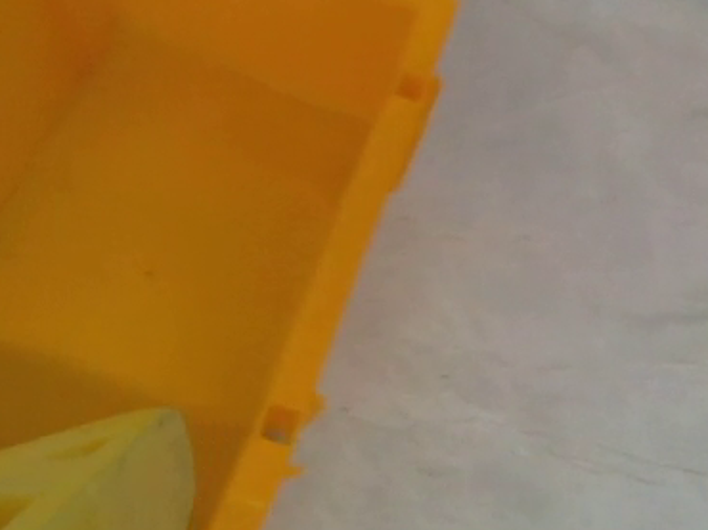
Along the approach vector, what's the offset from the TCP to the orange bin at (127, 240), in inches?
Approximately 5.4 in.

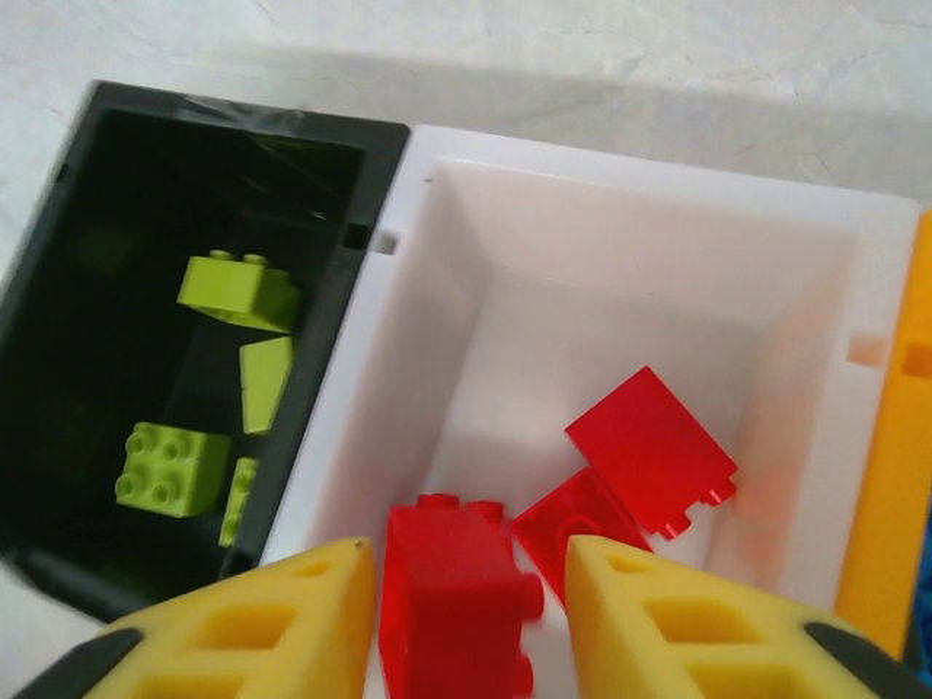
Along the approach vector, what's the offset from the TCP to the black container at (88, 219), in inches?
Approximately 4.9 in.

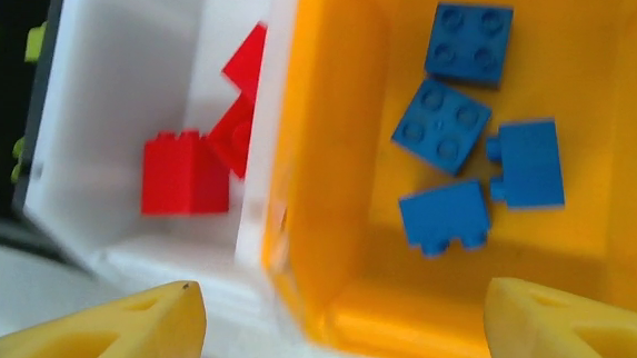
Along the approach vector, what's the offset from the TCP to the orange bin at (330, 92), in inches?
Approximately 3.1 in.

